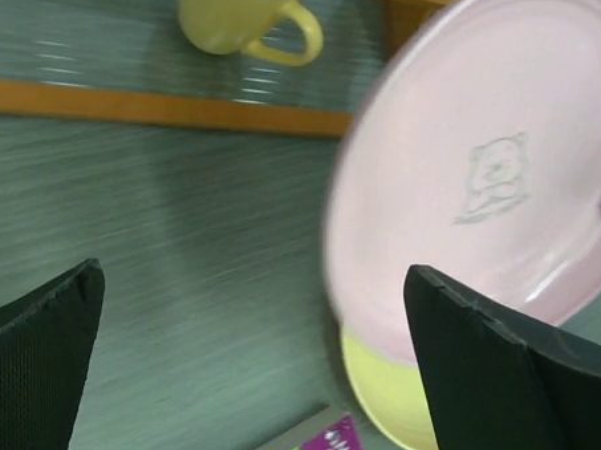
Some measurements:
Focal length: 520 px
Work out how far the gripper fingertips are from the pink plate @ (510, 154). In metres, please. 0.155
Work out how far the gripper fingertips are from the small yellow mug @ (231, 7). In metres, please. 0.238
